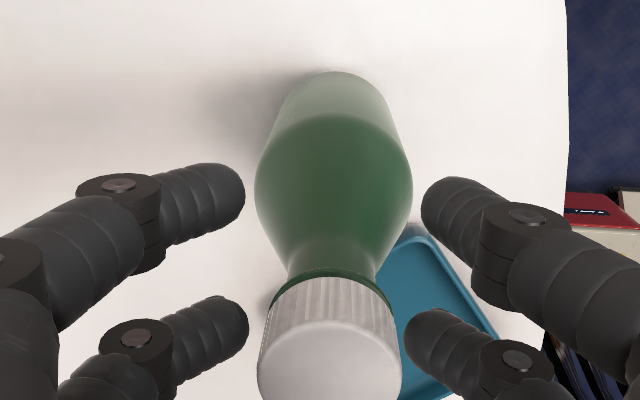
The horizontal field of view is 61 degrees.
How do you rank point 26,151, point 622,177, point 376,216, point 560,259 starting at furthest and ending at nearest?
point 622,177 > point 26,151 > point 376,216 > point 560,259

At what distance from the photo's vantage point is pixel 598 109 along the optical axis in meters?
1.022

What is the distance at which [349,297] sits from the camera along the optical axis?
10.6 cm

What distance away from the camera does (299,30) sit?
0.250 meters

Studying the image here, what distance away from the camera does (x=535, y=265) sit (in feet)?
0.304

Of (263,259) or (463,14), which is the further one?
(263,259)

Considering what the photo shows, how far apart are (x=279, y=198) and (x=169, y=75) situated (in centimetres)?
13.3

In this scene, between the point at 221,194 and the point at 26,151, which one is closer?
the point at 221,194

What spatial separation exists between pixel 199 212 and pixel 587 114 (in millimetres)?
1068

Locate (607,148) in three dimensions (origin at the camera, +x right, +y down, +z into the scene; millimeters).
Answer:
(558, -100, 1051)

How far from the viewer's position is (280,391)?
4.08 inches

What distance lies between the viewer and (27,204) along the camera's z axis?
290 mm

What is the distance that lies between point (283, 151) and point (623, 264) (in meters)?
0.107

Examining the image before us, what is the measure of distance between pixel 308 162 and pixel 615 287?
0.095 m

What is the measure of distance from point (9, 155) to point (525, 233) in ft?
0.886

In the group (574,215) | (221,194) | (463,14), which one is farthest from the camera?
(574,215)

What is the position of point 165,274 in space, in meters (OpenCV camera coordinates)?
(-0.087, 0.042, 0.304)

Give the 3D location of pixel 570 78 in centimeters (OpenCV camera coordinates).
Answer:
(46.3, -22.5, 100.1)

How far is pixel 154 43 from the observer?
255 millimetres

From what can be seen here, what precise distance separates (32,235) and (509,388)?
9.7cm

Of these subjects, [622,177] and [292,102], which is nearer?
[292,102]

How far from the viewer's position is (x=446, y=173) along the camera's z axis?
27.6 centimetres

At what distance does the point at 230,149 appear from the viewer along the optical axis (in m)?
0.274
